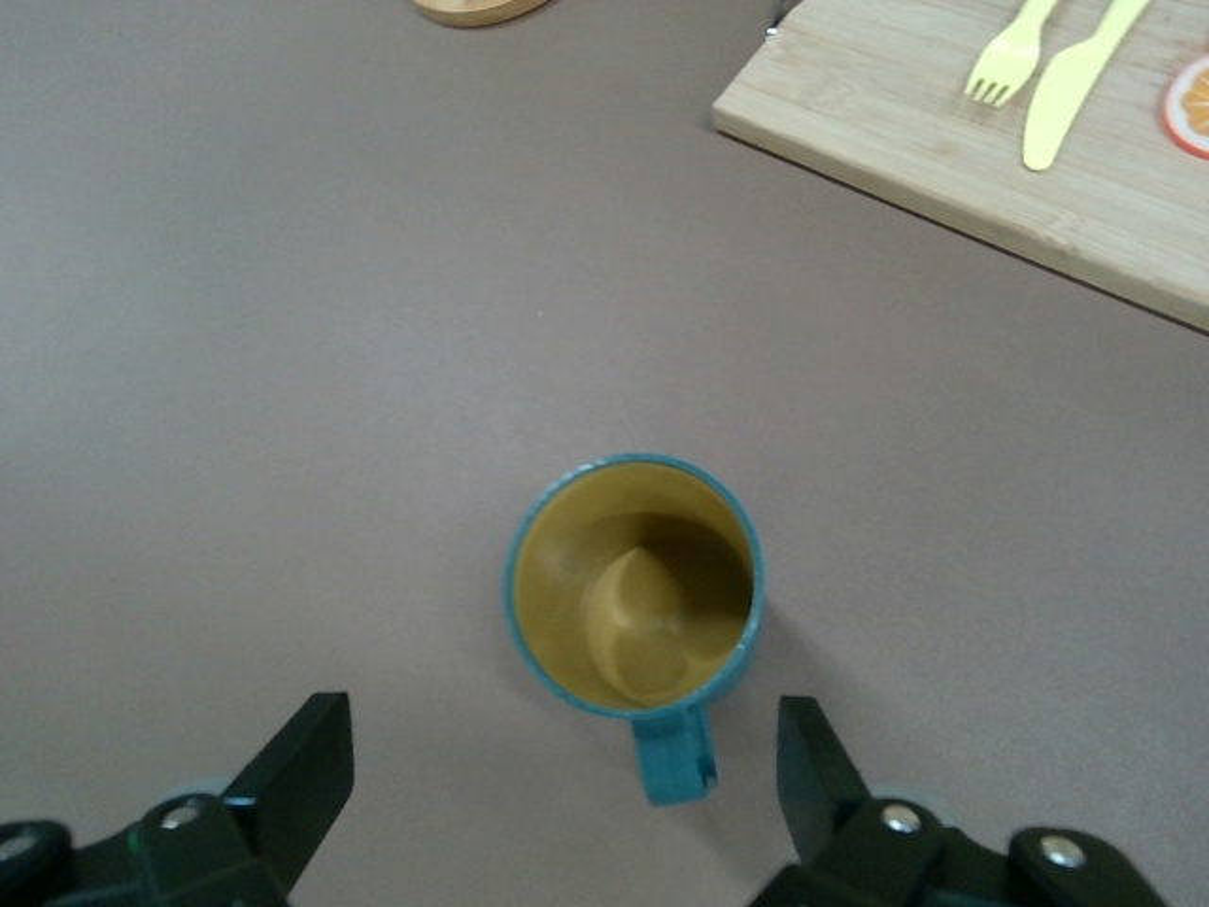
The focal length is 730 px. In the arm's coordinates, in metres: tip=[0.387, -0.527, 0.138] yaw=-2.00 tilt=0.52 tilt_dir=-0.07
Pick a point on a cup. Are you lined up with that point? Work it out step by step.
Cup: pixel (635, 565)
Where the gripper would land: (658, 750)
Gap right in the image ≈ -0.007 m
Gap up in the image ≈ 0.076 m
Image right, in the arm's axes = (cos(yaw), sin(yaw)) = (cos(-2.00), sin(-2.00)) = (-0.416, -0.909)
Image up, in the arm's axes = (-sin(yaw), cos(yaw)) = (0.909, -0.416)
Move = gap right × image right + gap up × image up = -0.007 × (-0.416, -0.909) + 0.076 × (0.909, -0.416) = (0.072, -0.025) m
New position = tip + move = (0.387, -0.527) + (0.072, -0.025) = (0.459, -0.552) m
Distance to move = √(0.072² + (-0.025)²) = 0.076 m
Lined up (within 0.02 m)? 0.076 ≥ 0.02, so no
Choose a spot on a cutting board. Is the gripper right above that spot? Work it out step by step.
Cutting board: pixel (851, 93)
Where the gripper would land: (658, 750)
Gap right in the image ≈ 0.116 m
Gap up in the image ≈ 0.315 m
Image right, in the arm's axes = (cos(yaw), sin(yaw)) = (cos(-2.00), sin(-2.00)) = (-0.416, -0.909)
Image up, in the arm's axes = (-sin(yaw), cos(yaw)) = (0.909, -0.416)
Move = gap right × image right + gap up × image up = 0.116 × (-0.416, -0.909) + 0.315 × (0.909, -0.416) = (0.238, -0.236) m
New position = tip + move = (0.387, -0.527) + (0.238, -0.236) = (0.625, -0.763) m
Distance to move = √(0.238² + (-0.236)²) = 0.335 m
Lined up (within 0.02 m)? 0.335 ≥ 0.02, so no
